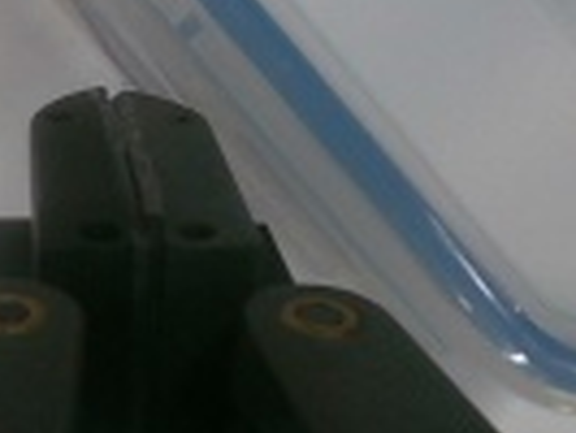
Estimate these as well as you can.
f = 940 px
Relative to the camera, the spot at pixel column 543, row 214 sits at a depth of 18.2 cm.
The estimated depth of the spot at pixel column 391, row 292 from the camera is 17.4 cm.
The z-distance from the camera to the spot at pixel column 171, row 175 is 9.9 cm.
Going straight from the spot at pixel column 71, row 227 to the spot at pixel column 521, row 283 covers 11.1 cm.
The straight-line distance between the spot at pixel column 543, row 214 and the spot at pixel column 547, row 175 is 0.7 cm.
